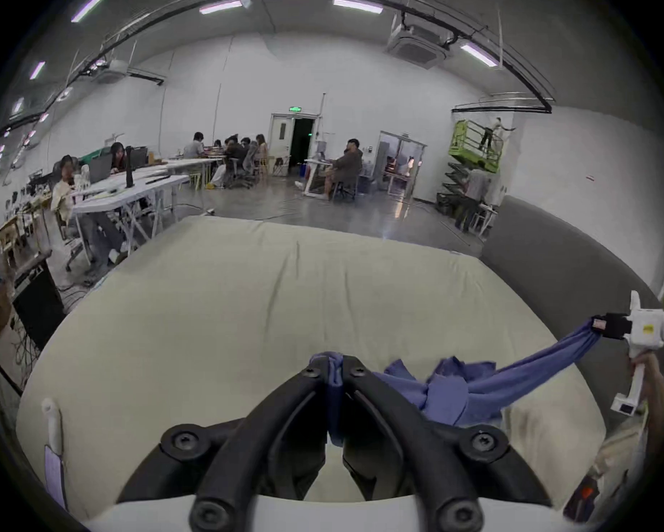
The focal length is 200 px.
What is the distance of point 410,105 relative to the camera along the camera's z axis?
16.700 ft

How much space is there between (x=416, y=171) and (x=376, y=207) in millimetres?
3330

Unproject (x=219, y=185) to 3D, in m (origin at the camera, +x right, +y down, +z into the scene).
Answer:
(-2.457, -1.758, 3.840)

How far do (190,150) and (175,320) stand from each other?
4403 millimetres

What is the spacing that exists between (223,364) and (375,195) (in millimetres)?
6069

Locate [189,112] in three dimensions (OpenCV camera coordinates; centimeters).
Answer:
(-485.1, -526.0, 454.7)

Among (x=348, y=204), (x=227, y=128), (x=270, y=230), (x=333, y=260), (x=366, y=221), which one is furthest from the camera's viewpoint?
(x=227, y=128)

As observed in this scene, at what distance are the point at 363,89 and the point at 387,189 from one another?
3.534 meters

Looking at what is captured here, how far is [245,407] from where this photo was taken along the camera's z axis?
0.300 metres

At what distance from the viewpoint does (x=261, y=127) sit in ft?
17.341

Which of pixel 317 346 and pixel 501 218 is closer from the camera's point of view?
pixel 317 346

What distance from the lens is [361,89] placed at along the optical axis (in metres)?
4.839

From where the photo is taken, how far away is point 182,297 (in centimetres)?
49.7

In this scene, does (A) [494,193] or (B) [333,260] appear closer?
(B) [333,260]

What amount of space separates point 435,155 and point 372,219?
499.7cm

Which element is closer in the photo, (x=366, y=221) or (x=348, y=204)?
(x=366, y=221)

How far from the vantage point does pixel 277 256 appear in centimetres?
78.8

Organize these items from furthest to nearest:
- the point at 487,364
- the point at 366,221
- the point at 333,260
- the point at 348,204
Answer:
1. the point at 348,204
2. the point at 366,221
3. the point at 333,260
4. the point at 487,364

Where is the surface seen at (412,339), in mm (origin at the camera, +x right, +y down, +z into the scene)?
(225, 206, 523)

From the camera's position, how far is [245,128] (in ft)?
17.206

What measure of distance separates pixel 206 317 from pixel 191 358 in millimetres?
129

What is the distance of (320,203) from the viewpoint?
376.9 cm

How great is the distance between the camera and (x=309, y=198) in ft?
13.136
